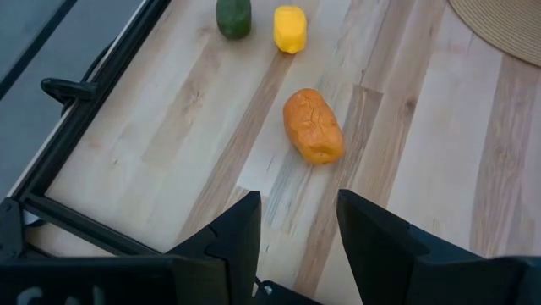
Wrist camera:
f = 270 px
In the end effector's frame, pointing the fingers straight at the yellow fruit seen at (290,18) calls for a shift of 1.1 centimetres to the right and 10.2 centimetres up.
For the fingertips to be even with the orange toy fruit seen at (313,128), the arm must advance 19.5 centimetres.
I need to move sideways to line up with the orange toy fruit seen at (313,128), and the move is 3.3 centimetres to the right.
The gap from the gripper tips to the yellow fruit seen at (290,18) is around 31.7 centimetres.
